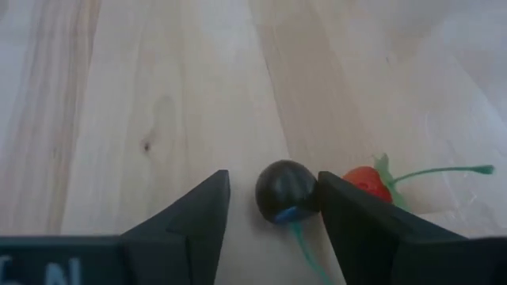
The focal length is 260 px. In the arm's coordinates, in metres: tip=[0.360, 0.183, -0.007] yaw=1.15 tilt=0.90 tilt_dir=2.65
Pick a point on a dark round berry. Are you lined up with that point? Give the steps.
Dark round berry: pixel (286, 192)
Spot straight below the gripper: (277, 184)
Error right in the image ≈ 0.002 m
Error up in the image ≈ -0.007 m
Image right, in the arm's axes = (cos(yaw), sin(yaw)) = (cos(1.15), sin(1.15)) = (0.408, 0.913)
Image up, in the arm's axes = (-sin(yaw), cos(yaw)) = (-0.913, 0.408)
Move = error right × image right + error up × image up = 0.002 × (0.408, 0.913) + (-0.007) × (-0.913, 0.408) = (0.007, -0.001) m
Target = tip + move = (0.360, 0.183) + (0.007, -0.001) = (0.367, 0.182) m
Length of the move = √(0.007² + (-0.001)²) = 0.007 m
Lined up (within 0.02 m)? 0.007 < 0.02, so yes
